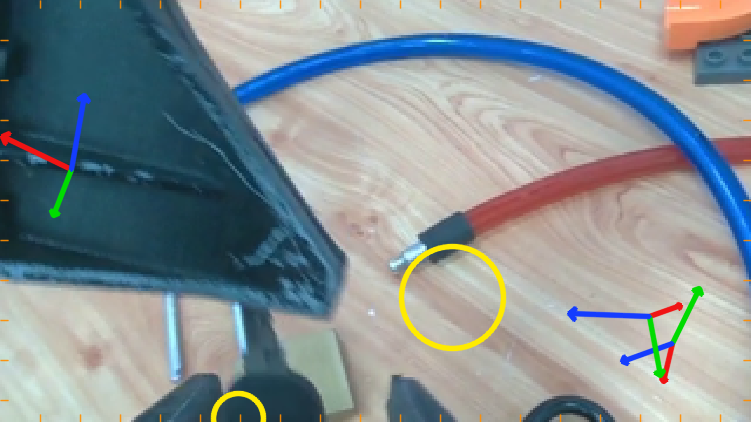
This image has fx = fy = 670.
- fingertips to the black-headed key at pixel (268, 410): 2 cm
